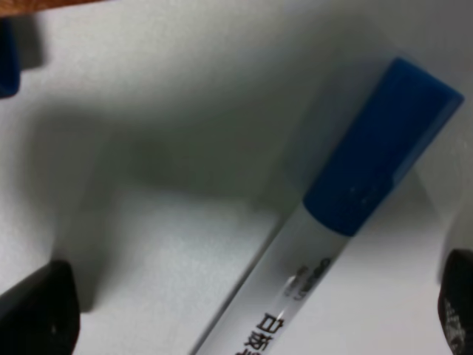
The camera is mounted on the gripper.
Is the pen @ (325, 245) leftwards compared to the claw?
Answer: No.
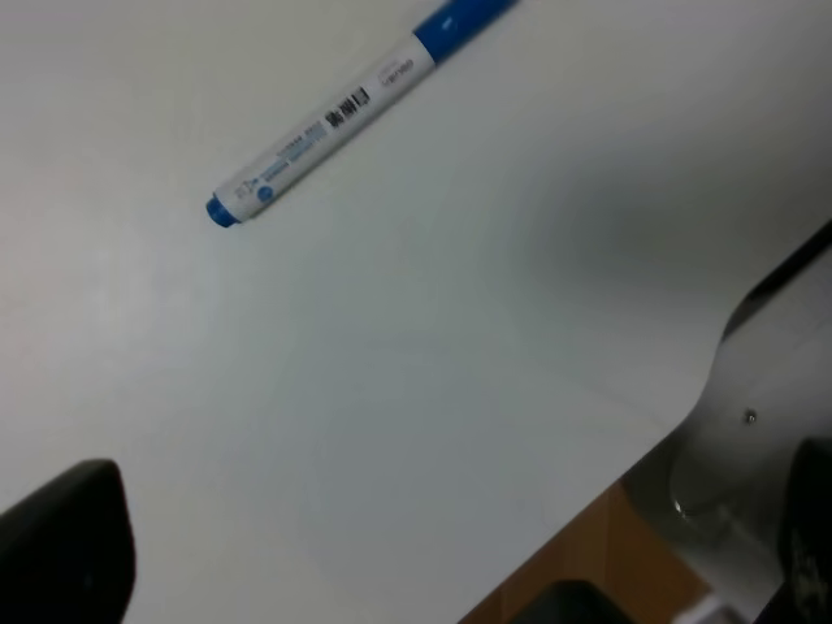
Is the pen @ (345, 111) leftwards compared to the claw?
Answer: Yes.
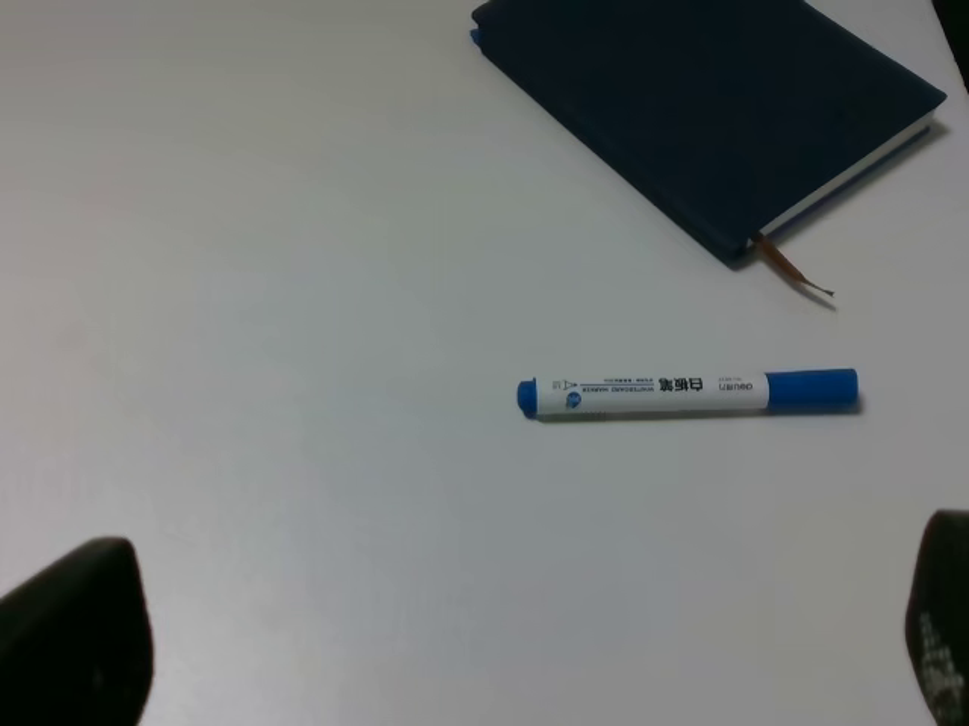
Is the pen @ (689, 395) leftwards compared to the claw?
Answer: No.
